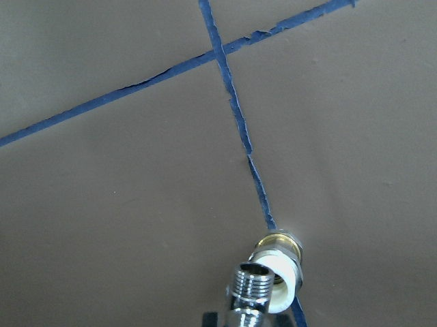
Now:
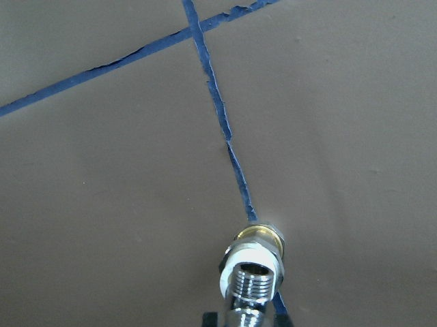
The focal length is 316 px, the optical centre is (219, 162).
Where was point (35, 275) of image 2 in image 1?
[69, 277]
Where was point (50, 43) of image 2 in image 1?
[85, 64]
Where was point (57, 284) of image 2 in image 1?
[89, 285]
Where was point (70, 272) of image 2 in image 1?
[101, 274]
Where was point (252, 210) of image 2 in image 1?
[272, 219]
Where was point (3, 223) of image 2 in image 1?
[39, 228]
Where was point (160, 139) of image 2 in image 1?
[185, 153]
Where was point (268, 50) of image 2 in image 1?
[286, 71]
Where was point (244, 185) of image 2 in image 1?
[264, 196]
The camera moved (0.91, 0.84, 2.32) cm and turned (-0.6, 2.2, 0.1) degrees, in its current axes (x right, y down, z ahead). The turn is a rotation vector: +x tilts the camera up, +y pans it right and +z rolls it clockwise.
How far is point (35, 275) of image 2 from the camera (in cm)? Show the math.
Same point in image 1: (69, 277)
Lens distortion: small
Corrected for the turn = (69, 277) rotated by (0.6, -2.2, -0.1) degrees = (55, 276)
Disparity in x = 55 - 35 = 20 px
Pixels from centre = 55 - 219 = -164 px
Depth = (focal length × move right - pixels from centre × move ahead) / disparity = (316 × 0.91 - (-164) × 2.32) / 20 = (287.56 - (-380.48)) / 20 = 668.04 / 20 = 33.4 cm
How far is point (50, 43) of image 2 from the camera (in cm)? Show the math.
Same point in image 1: (85, 64)
Lens distortion: small
Corrected for the turn = (85, 64) rotated by (0.6, -2.2, -0.1) degrees = (70, 59)
Disparity in x = 70 - 50 = 20 px
Pixels from centre = 70 - 219 = -149 px
Depth = (focal length × move right - pixels from centre × move ahead) / disparity = (316 × 0.91 - (-149) × 2.32) / 20 = (287.56 - (-345.68)) / 20 = 633.24 / 20 = 31.7 cm
